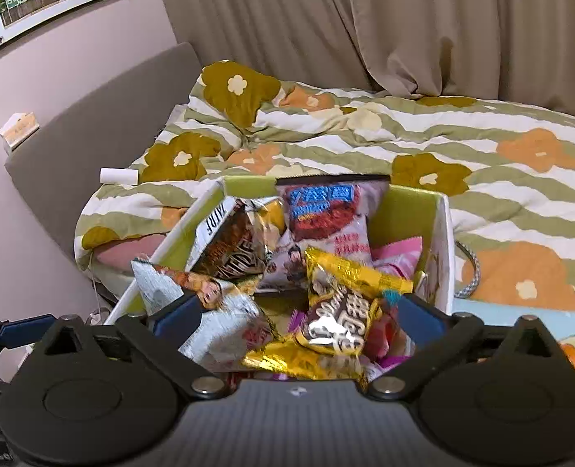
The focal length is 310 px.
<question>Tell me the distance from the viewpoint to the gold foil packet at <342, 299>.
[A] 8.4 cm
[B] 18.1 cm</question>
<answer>[B]</answer>
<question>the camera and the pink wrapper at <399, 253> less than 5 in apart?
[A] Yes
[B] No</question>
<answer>[B]</answer>
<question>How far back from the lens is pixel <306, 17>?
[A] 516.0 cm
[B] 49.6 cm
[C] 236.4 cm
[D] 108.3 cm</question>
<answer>[D]</answer>
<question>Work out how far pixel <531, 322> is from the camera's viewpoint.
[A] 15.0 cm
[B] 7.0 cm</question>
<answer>[B]</answer>
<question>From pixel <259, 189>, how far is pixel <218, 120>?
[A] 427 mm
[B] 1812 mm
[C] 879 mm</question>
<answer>[C]</answer>
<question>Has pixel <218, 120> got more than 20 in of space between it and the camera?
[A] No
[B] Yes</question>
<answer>[B]</answer>
